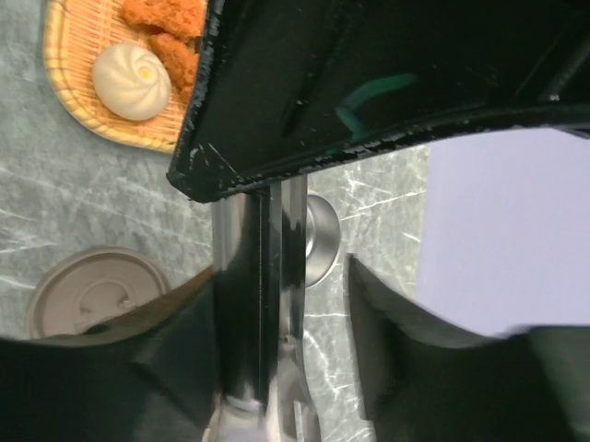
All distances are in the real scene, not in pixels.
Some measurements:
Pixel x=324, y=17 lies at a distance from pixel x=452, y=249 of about 24.3 inches.
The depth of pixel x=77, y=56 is 10.8 inches.
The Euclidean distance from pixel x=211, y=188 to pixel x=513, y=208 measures 22.7 inches.
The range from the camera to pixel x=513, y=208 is 21.8 inches.
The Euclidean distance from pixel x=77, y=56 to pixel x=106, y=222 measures 5.3 inches.
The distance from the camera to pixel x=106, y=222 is 12.6 inches.
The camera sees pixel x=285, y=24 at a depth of 3.0 inches.
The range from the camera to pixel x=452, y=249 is 24.7 inches.
